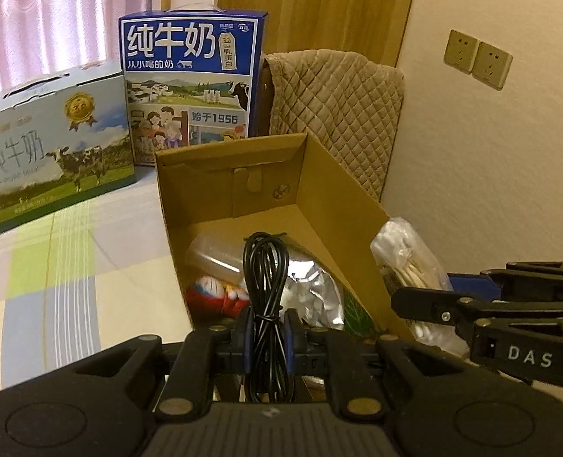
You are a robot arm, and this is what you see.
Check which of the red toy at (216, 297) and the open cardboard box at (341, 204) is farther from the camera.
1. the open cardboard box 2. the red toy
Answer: 1
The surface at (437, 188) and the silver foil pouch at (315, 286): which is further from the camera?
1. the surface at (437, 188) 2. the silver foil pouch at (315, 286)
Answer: 1
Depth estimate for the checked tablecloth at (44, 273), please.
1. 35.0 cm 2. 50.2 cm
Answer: 1
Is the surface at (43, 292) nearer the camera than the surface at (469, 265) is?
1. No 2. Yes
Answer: 2
